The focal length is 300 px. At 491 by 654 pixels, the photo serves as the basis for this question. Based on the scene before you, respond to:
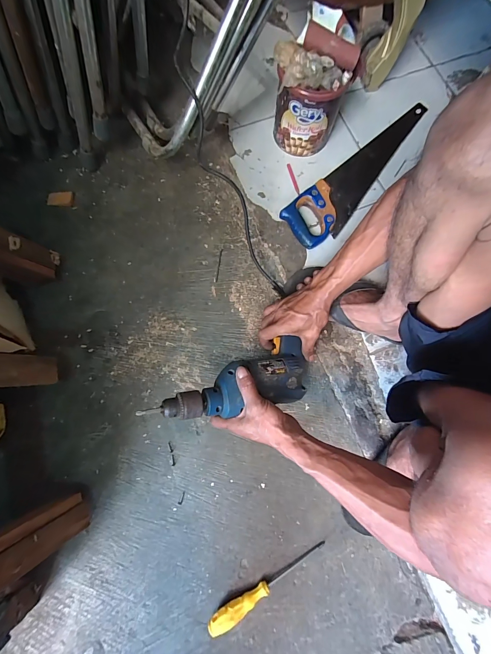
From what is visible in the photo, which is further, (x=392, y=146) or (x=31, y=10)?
(x=392, y=146)

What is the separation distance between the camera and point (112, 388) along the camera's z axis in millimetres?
572

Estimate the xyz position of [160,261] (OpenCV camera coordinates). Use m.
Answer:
(-0.177, -0.136, 0.627)

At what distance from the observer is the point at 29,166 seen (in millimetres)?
662

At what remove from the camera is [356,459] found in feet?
1.311

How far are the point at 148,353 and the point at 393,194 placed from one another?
0.487 meters

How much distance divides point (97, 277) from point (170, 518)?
0.477 m

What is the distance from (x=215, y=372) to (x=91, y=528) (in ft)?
1.117

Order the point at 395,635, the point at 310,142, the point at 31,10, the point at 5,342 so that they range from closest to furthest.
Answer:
the point at 5,342, the point at 31,10, the point at 395,635, the point at 310,142

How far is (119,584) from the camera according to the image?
506 mm

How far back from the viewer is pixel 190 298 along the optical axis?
616 mm

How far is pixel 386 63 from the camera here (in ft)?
2.201

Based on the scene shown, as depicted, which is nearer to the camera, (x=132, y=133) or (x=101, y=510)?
(x=101, y=510)

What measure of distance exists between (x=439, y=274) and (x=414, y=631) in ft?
1.989

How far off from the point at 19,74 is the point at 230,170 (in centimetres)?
39.9

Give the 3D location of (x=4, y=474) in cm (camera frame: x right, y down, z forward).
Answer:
(-43.0, 26.3, 53.7)

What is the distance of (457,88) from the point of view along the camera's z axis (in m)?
0.759

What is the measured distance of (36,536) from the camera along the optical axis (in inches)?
16.04

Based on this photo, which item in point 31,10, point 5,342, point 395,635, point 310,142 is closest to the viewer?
point 5,342

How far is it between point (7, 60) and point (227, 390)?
643mm

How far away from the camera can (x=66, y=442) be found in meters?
0.550

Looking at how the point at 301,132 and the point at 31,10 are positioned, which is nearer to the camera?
the point at 31,10

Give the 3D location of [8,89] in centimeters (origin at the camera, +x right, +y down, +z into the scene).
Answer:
(-41.0, -41.0, 51.9)
